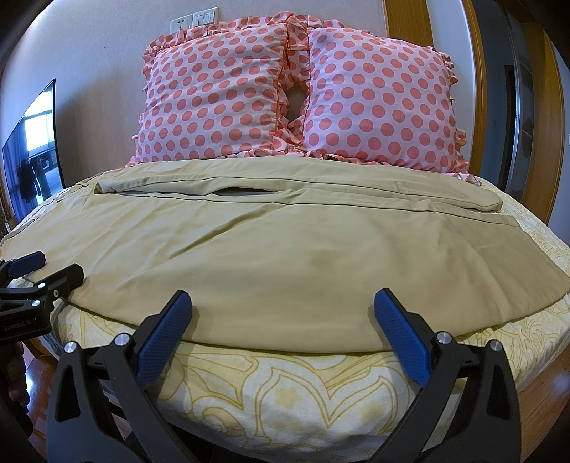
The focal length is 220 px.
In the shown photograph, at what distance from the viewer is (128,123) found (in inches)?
22.88

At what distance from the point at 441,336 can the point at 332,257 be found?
3.81 inches

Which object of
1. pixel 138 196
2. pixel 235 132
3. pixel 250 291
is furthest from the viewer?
pixel 235 132

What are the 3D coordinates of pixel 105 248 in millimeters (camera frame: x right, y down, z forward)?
(-171, 15, 157)

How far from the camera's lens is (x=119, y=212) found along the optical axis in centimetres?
22.6

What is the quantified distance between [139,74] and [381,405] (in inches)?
37.14

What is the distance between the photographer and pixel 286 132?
0.48 m

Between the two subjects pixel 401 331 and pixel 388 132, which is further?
pixel 388 132

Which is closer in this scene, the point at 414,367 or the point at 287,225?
the point at 414,367

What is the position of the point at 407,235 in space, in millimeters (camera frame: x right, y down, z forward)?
(108, 3, 172)

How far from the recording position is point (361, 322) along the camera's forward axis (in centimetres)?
10.2

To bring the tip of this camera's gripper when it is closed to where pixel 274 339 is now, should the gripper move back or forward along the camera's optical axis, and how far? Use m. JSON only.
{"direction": "back", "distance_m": 0.033}

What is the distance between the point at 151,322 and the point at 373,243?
0.16m

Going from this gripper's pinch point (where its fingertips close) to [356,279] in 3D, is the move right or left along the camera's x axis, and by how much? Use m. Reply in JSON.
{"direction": "right", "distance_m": 0.044}

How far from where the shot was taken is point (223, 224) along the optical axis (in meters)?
0.19

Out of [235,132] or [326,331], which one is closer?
[326,331]

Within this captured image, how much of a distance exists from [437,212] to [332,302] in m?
0.19

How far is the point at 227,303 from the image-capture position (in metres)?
0.11

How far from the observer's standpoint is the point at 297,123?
49.7 cm

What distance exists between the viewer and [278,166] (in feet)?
1.02

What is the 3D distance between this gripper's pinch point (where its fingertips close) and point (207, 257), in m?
0.06

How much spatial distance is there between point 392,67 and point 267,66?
29.6 centimetres

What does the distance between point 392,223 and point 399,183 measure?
0.12m

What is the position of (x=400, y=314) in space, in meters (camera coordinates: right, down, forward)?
(0.051, 0.036, 0.081)

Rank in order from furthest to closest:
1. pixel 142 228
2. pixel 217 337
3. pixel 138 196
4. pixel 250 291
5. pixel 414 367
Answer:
pixel 138 196
pixel 142 228
pixel 250 291
pixel 217 337
pixel 414 367

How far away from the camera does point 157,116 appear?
0.46 meters

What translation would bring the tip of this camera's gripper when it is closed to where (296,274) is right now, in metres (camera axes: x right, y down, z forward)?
(0.006, -0.010, 0.007)
